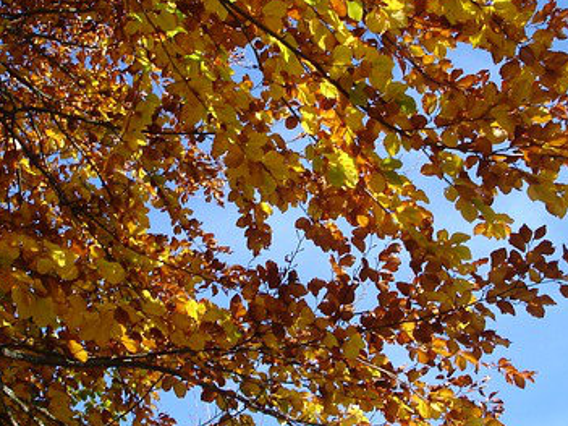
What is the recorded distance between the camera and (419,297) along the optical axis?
269cm

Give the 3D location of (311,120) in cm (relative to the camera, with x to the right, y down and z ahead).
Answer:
(9, -30, 266)

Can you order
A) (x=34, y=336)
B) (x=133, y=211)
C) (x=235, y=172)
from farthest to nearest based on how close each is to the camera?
(x=133, y=211) → (x=34, y=336) → (x=235, y=172)

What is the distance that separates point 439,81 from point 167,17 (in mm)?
822

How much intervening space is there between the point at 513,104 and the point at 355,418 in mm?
2243

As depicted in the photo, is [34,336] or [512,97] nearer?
[512,97]

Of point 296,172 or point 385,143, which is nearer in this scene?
point 385,143

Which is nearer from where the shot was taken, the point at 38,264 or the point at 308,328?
the point at 38,264

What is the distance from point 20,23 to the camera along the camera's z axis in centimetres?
517

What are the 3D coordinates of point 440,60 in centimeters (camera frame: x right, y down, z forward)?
(54, -53, 280)

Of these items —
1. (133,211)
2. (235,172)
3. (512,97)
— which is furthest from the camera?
(133,211)

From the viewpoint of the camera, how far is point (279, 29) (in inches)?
93.0

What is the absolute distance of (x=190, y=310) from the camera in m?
2.78

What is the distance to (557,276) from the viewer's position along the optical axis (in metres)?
2.45

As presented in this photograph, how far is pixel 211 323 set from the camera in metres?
2.93

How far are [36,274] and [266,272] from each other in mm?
774

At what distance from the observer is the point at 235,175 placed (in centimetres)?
250

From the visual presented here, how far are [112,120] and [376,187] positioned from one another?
2.19m

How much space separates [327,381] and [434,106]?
1.09m

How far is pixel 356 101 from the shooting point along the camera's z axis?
215 centimetres

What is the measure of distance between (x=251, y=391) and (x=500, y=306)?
1.06 m

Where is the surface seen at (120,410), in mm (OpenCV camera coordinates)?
(-804, 976, 4115)

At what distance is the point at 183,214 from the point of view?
4.59m
